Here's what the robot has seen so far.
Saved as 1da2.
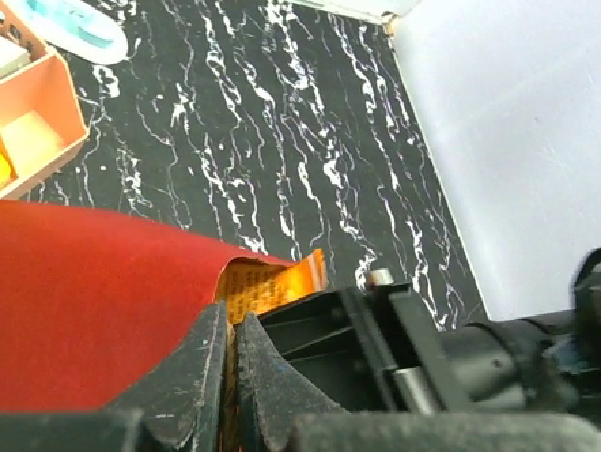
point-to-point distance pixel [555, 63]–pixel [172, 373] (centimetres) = 85.6
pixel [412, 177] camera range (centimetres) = 85.0
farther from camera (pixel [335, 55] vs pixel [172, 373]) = pixel [335, 55]
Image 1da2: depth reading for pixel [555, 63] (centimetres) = 81.2
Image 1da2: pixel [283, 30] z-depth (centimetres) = 79.1
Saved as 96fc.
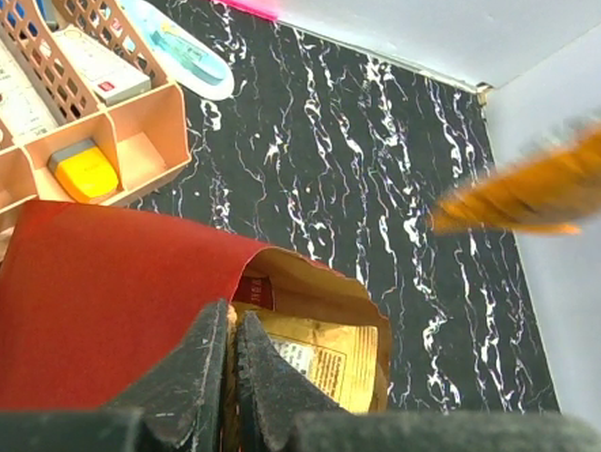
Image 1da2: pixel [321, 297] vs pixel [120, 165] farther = pixel [120, 165]
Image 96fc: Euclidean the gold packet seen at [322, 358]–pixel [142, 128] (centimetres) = 33.8
